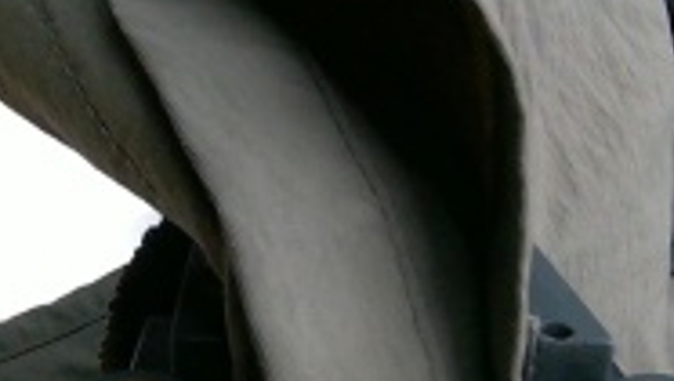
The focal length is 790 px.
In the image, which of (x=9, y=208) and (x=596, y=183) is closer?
(x=596, y=183)

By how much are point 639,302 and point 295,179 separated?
124 millimetres

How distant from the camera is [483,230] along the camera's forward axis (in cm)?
8.2

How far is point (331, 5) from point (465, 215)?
0.027m

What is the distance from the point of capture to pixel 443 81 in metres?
0.084

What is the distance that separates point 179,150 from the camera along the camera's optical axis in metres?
0.080

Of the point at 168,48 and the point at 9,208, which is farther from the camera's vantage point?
the point at 9,208

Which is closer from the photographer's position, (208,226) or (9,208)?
(208,226)

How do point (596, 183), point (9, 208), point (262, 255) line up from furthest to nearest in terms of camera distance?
point (9, 208) → point (596, 183) → point (262, 255)

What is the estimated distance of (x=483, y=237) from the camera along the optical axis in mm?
81

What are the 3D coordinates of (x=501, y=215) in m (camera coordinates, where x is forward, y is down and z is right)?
(0.080, 0.003, 0.016)

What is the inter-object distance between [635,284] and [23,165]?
415mm

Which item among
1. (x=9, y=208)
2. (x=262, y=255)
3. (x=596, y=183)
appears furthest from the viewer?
(x=9, y=208)

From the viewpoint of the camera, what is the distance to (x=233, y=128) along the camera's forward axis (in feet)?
0.261

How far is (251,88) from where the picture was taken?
8.3 cm

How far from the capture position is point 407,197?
3.26 inches

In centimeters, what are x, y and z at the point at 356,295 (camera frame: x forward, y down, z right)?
(7.8, 1.0, 0.2)

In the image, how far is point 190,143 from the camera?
0.077 meters

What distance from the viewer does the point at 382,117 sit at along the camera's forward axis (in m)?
0.086

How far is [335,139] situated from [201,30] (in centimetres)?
1.8

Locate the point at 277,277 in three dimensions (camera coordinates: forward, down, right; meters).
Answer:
(0.075, 0.008, -0.006)

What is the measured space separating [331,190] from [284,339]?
17 millimetres

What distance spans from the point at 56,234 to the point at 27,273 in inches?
1.73
